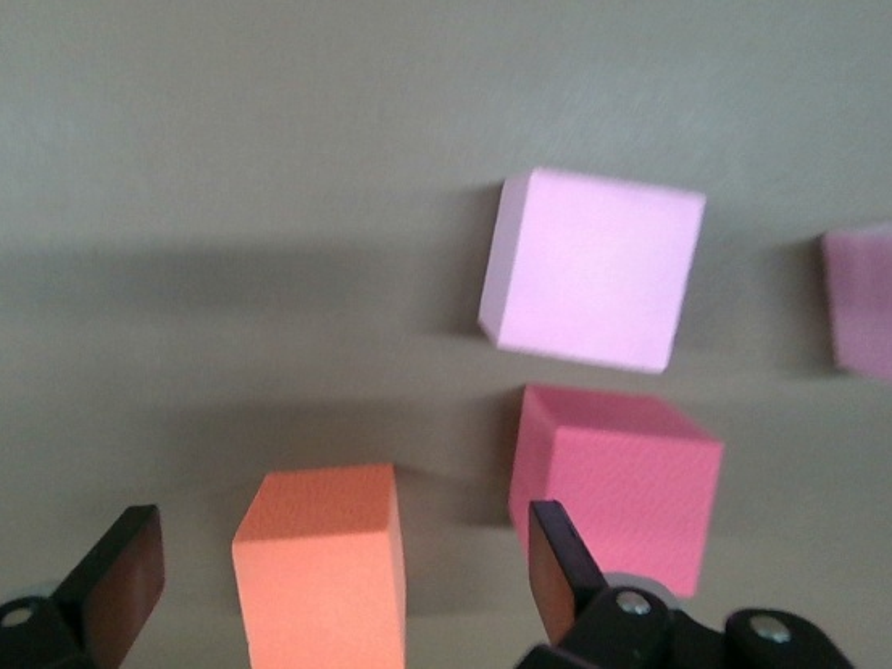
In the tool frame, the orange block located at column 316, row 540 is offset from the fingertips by 1.4 cm to the left, 4.0 cm down and 5.7 cm forward.
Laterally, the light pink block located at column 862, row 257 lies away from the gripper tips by 19.8 cm to the right.
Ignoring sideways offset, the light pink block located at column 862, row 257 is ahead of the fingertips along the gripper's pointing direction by 8.5 cm.
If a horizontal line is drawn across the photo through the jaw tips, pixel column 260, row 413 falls above it.
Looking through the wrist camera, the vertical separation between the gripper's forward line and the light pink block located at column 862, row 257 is 6.1 cm up.
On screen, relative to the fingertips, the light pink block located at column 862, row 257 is higher.
